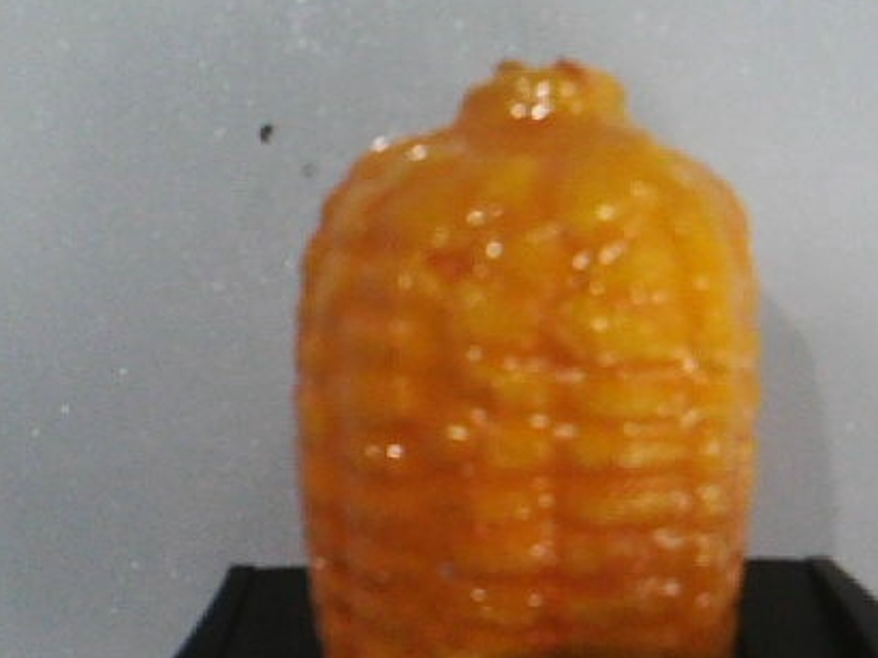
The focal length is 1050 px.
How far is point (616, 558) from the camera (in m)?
0.082
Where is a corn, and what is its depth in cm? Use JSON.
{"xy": [528, 330], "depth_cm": 7.8}
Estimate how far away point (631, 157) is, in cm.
8.3
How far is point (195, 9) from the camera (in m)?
0.127
